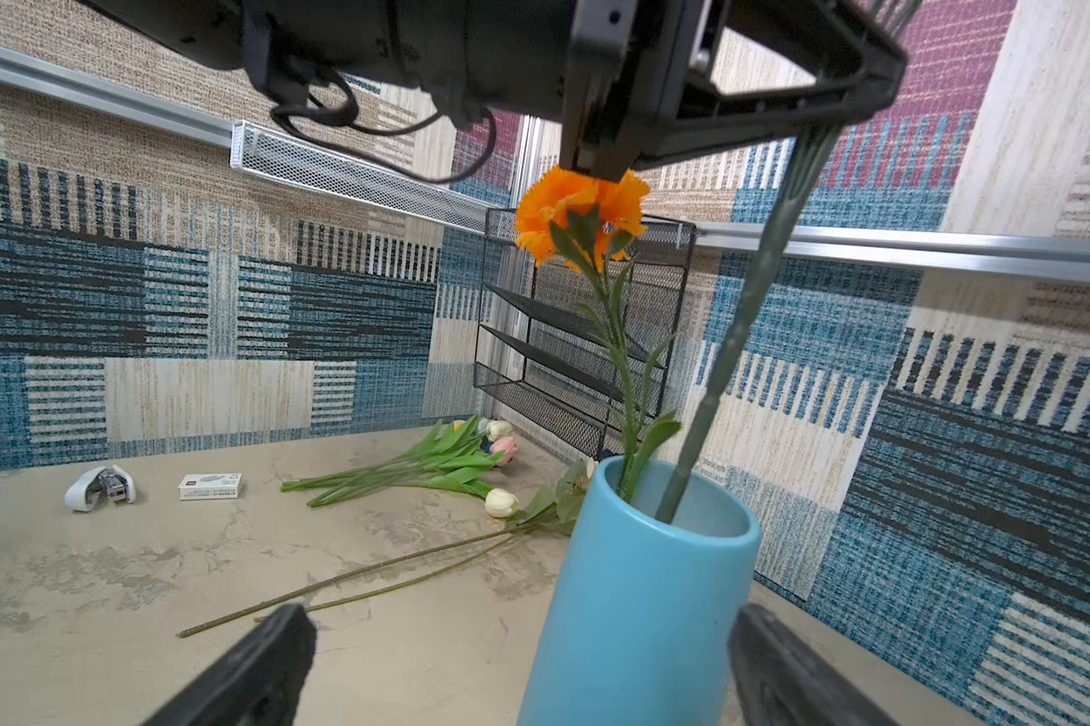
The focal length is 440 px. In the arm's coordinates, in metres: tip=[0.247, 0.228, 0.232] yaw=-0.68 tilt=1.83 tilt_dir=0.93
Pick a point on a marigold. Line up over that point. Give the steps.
Marigold: pixel (579, 202)
Where the gripper would land: below the picture
Error right in the picture ≈ 0.015 m
Error up in the picture ≈ 0.172 m
Picture right, in the arm's axes = (cos(yaw), sin(yaw)) = (cos(-0.68), sin(-0.68)) = (0.778, -0.629)
Picture up, in the arm's axes = (-sin(yaw), cos(yaw)) = (0.629, 0.778)
Move = error right * picture right + error up * picture up = 0.015 * (0.778, -0.629) + 0.172 * (0.629, 0.778) = (0.120, 0.124) m
New position = tip + move = (0.247, 0.228) + (0.120, 0.124) = (0.367, 0.352) m
Length of the move = sqrt(0.120^2 + 0.124^2) = 0.173 m
Lined up before moving (within 0.02 m)? 0.173 >= 0.02, so no
